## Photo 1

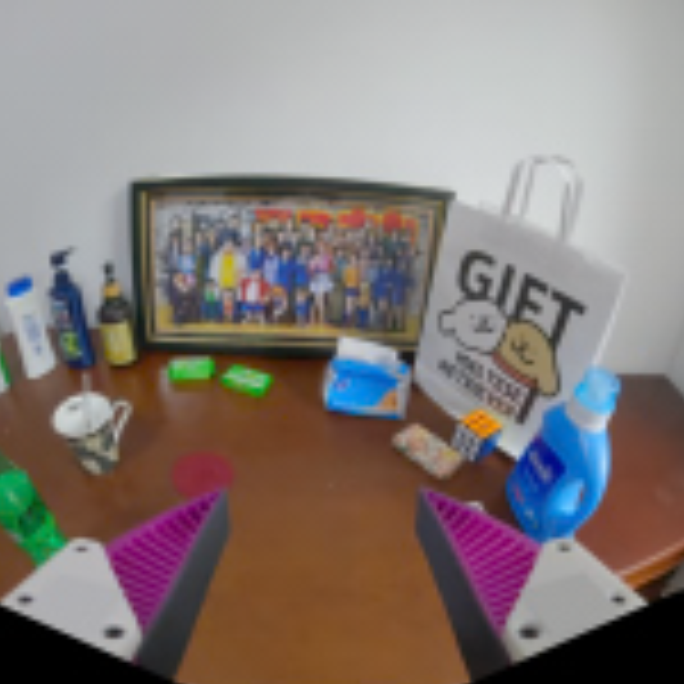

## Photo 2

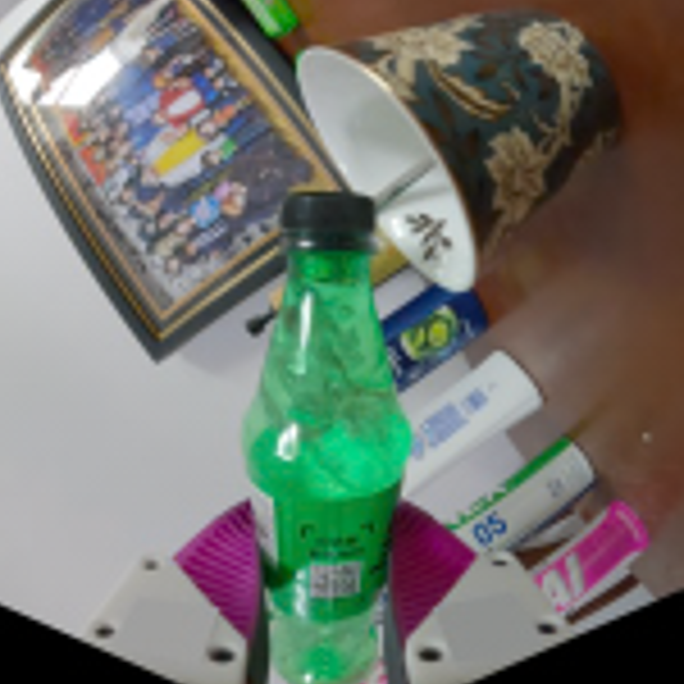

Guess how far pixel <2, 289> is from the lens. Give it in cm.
roughly 47.1 cm
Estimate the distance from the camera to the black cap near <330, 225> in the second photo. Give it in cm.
roughly 9.1 cm
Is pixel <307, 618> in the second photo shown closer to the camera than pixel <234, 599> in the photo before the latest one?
yes
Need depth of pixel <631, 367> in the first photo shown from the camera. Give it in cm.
roughly 106.8 cm
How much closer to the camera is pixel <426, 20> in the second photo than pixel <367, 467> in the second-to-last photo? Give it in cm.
41.7 cm
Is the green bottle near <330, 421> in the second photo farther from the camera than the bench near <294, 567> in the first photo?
no
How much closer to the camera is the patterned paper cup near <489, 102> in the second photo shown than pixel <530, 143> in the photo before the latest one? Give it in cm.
63.7 cm
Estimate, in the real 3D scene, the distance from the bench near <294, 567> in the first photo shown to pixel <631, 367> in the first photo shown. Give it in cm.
roughly 122.8 cm
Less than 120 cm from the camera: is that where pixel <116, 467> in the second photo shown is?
yes
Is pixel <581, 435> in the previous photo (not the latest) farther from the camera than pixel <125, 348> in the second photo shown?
no
